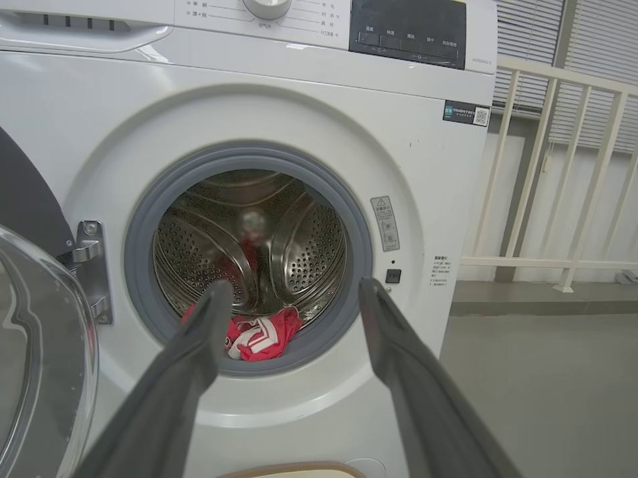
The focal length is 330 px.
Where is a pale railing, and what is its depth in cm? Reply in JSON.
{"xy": [560, 77], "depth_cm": 126.4}
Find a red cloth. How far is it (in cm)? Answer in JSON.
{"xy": [259, 336], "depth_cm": 52.3}
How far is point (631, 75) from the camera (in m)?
1.464
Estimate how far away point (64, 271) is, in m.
0.243
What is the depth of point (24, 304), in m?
0.263
